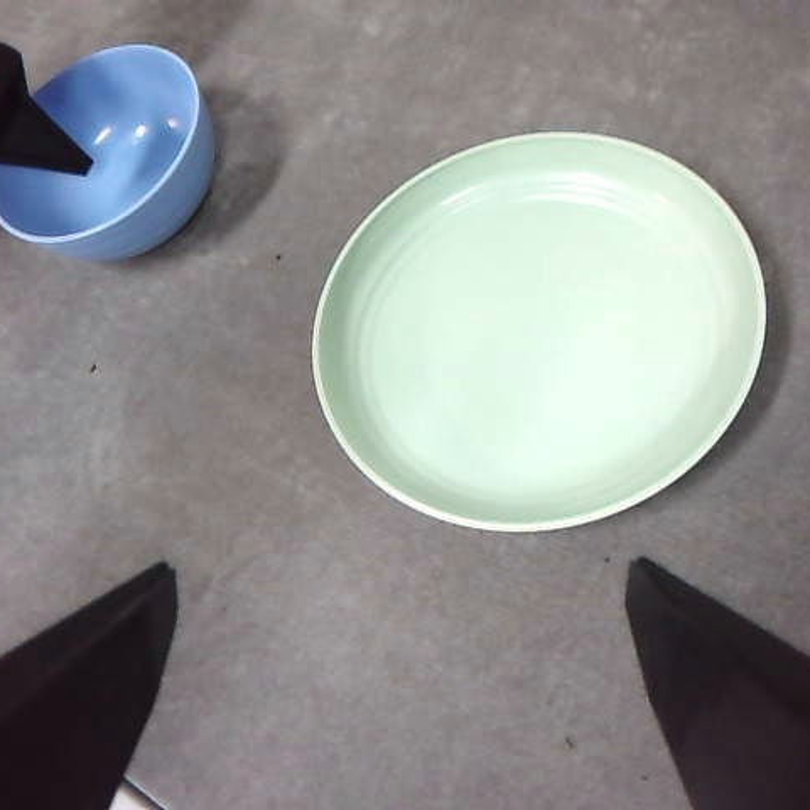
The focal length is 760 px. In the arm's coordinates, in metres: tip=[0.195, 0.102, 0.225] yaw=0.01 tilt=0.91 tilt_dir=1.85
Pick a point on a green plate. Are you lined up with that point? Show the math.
Green plate: pixel (544, 316)
Going straight down, the gripper lands at: (567, 719)
Gap right in the image ≈ 0.008 m (as if seen from straight overhead; perspective puts the point's pixel left of the landing spot)
Gap up in the image ≈ 0.176 m
Image right, in the arm's axes = (cos(yaw), sin(yaw)) = (cos(0.01), sin(0.01)) = (1.000, 0.010)
Image up, in the arm's axes = (-sin(yaw), cos(yaw)) = (-0.010, 1.000)
Move = gap right × image right + gap up × image up = 0.008 × (1.000, 0.010) + 0.176 × (-0.010, 1.000) = (0.006, 0.176) m
Target = tip + move = (0.195, 0.102) + (0.006, 0.176) = (0.201, 0.278) m
Length of the move = √(0.006² + 0.176²) = 0.176 m
Lined up (within 0.02 m)? 0.176 ≥ 0.02, so no
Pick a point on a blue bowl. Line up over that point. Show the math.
Blue bowl: pixel (127, 102)
Going straight down, the gripper lands at: (567, 719)
Gap right in the image ≈ -0.230 m
Gap up in the image ≈ 0.357 m
Image right, in the arm's axes = (cos(yaw), sin(yaw)) = (cos(0.01), sin(0.01)) = (1.000, 0.010)
Image up, in the arm's axes = (-sin(yaw), cos(yaw)) = (-0.010, 1.000)
Move = gap right × image right + gap up × image up = -0.230 × (1.000, 0.010) + 0.357 × (-0.010, 1.000) = (-0.234, 0.355) m
Target = tip + move = (0.195, 0.102) + (-0.234, 0.355) = (-0.039, 0.457) m
Length of the move = √((-0.234)² + 0.355²) = 0.425 m
Lined up to begin with (within 0.02 m)? 0.425 ≥ 0.02, so no
